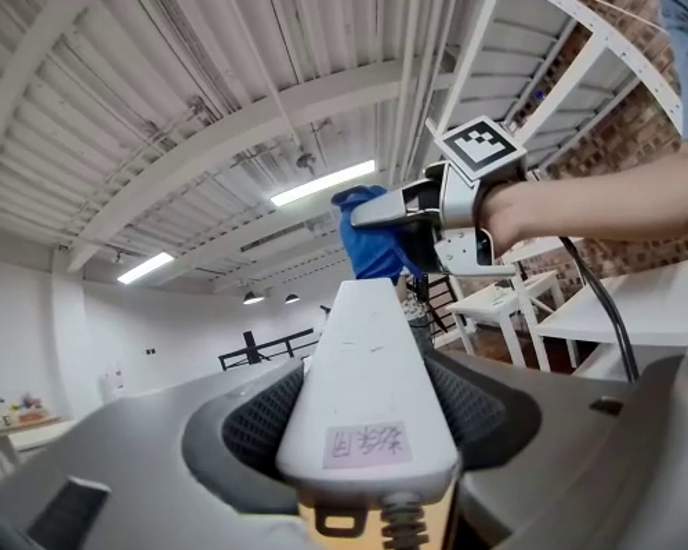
Query: The point at (332, 259) or the point at (214, 137): which one is farther away from the camera?
Result: point at (332, 259)
Query: How much is the distance from the point at (214, 137) to the point at (393, 105) in cm? Digits only.
Result: 183
Query: Can you tell how much farther the camera is from the point at (393, 105) than from the point at (441, 243) in cm? Digits only.
Result: 164
Query: I need the actual distance from the point at (282, 94) to the point at (332, 259), not the on-screen one. (Unit: cm) Digits only.
Result: 374
